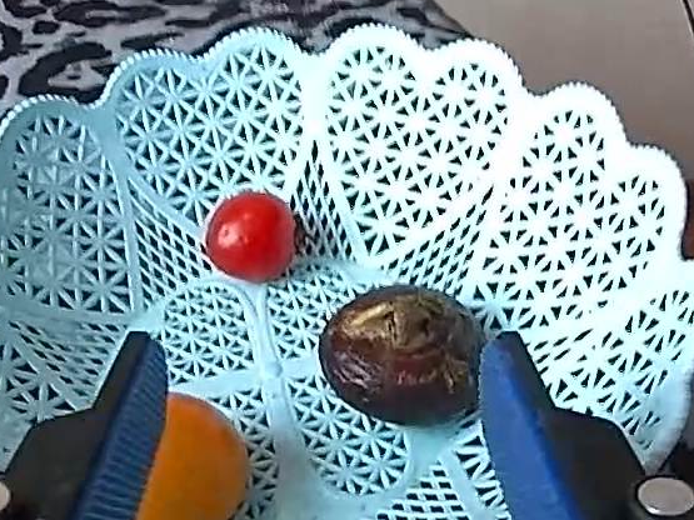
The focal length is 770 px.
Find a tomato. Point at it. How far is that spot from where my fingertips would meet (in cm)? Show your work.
Where the fingertips would meet: pixel (321, 372), depth ≈ 12.9 cm
Tomato: pixel (251, 228), depth ≈ 23.3 cm
Ahead = object depth − fingertip depth = 23.3 − 12.9 = 10.4 cm
Right of the fingertips ≈ -2.0 cm
Down from the fingertips ≈ -1.6 cm
Total distance = √(ahead² + right² + down²) = √(10.4² + (-2.0)² + (-1.6)²) = 10.7 cm
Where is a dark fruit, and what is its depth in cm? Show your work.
Position in the image: (398, 353)
Opposite edges: (393, 423), (406, 286)
Apparent size = √((406 − 393)² + (423 − 286)²) = 138 px
Physical size ≈ 3.5 cm
Distance from the camera = focal length × physical size / apparent size = 770 × 3.5 / 138 = 19.5 cm
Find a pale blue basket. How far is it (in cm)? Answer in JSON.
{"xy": [419, 166], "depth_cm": 25.1}
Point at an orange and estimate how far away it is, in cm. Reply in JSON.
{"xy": [196, 488], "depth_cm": 15.2}
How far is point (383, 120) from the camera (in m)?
0.260
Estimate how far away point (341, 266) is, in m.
0.247
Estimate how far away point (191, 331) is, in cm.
22.6
